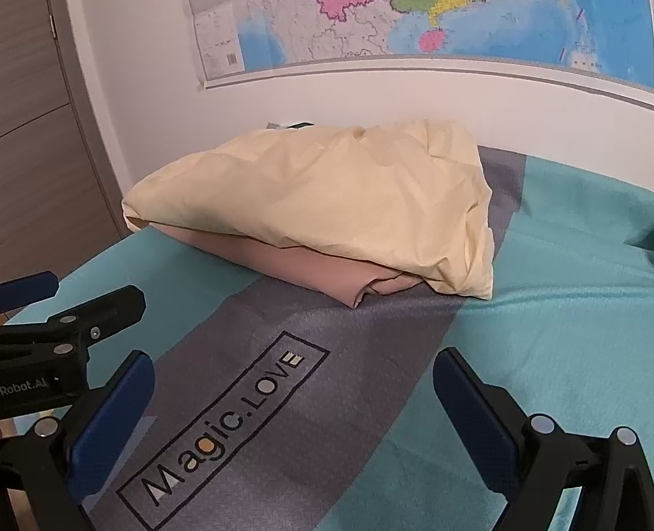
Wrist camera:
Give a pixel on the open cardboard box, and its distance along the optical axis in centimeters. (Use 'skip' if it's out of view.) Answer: skip
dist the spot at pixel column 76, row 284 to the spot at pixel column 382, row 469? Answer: about 35.8 centimeters
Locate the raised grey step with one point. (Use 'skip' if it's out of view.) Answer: skip
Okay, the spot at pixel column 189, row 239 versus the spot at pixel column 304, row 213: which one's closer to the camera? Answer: the spot at pixel column 304, row 213
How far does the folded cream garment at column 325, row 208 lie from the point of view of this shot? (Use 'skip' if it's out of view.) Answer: about 24.6 centimeters
